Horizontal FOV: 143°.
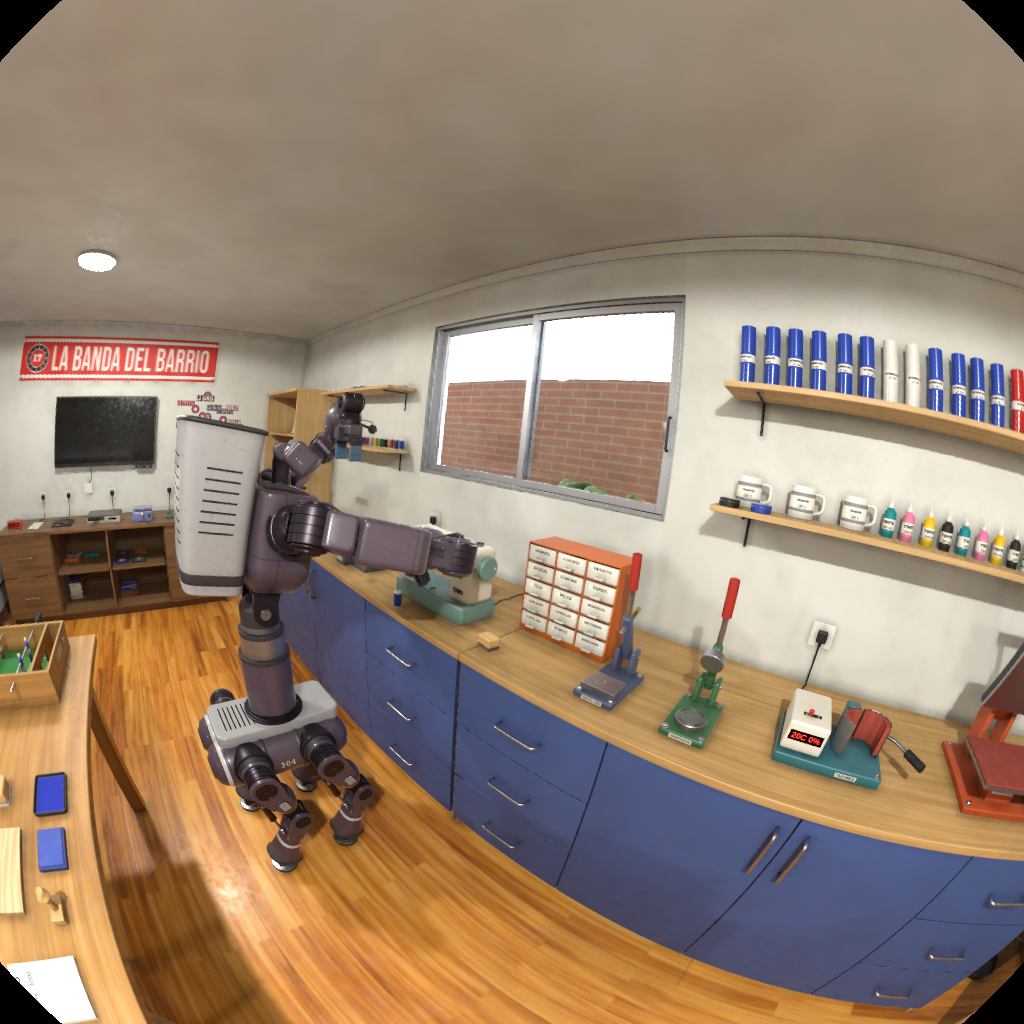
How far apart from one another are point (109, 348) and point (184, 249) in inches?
73.28

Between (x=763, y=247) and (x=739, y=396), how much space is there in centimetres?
57.1

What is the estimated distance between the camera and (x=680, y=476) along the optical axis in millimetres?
1326

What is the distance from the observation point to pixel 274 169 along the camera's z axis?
81.9 cm

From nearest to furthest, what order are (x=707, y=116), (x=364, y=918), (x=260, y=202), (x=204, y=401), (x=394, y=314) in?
1. (x=707, y=116)
2. (x=364, y=918)
3. (x=260, y=202)
4. (x=394, y=314)
5. (x=204, y=401)

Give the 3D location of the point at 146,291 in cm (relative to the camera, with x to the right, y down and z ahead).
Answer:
(-227.4, -137.2, 156.5)

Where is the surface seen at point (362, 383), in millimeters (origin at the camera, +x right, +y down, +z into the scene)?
(-1056, -908, 2678)

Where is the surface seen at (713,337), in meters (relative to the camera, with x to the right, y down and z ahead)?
(0.686, -0.594, 1.198)

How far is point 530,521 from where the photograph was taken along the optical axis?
1768mm

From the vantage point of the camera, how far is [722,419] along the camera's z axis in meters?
1.21

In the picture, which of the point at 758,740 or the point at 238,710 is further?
the point at 238,710

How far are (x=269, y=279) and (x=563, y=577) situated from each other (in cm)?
220.7

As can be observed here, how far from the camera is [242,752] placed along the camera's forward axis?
2.790 ft

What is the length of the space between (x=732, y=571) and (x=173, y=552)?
353.4 cm

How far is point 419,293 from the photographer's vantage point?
2.13m

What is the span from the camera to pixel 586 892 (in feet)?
2.89

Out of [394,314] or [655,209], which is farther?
[394,314]

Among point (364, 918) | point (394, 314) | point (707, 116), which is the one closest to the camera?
point (707, 116)

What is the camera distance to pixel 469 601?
133.9 centimetres

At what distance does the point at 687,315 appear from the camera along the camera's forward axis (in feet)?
4.09

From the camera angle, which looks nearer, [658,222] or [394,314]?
[658,222]

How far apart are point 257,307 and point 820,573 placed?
11.208 feet

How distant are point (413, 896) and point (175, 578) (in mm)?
2851
